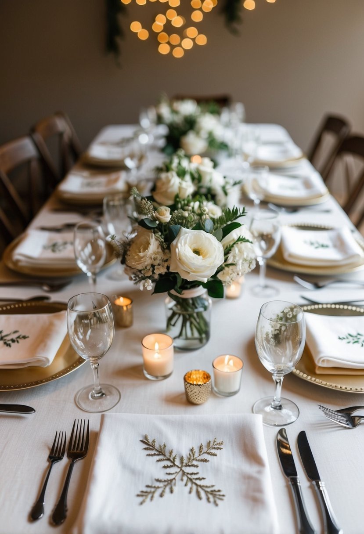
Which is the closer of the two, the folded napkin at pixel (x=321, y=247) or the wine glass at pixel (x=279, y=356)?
the wine glass
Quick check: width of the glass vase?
7.6 centimeters
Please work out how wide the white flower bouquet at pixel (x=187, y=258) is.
24.5 centimeters
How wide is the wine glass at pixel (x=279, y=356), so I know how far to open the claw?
6.3 centimeters
